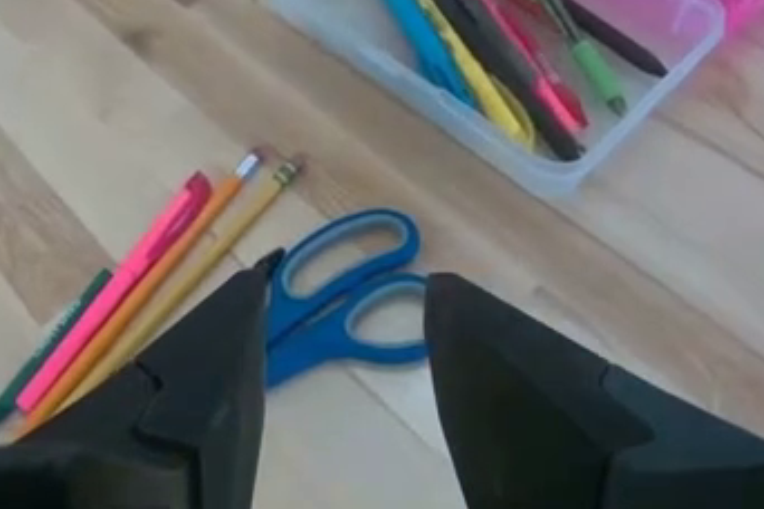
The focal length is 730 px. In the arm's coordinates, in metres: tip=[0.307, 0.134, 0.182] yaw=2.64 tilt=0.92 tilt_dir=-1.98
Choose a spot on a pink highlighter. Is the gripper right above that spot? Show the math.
Pink highlighter: at (179, 213)
Where the gripper would land: (363, 498)
Offset right in the image ~ -0.083 m
Offset up in the image ~ 0.130 m
Image right, in the arm's axes = (cos(yaw), sin(yaw)) = (cos(2.64), sin(2.64)) = (-0.877, 0.481)
Image up, in the arm's axes = (-sin(yaw), cos(yaw)) = (-0.481, -0.877)
Move = offset right * image right + offset up * image up = -0.083 * (-0.877, 0.481) + 0.130 * (-0.481, -0.877) = (0.010, -0.154) m
Target = tip + move = (0.307, 0.134) + (0.010, -0.154) = (0.317, -0.020) m
Distance to move = sqrt(0.010**2 + (-0.154)**2) = 0.154 m
Lined up (within 0.02 m)? 0.154 >= 0.02, so no
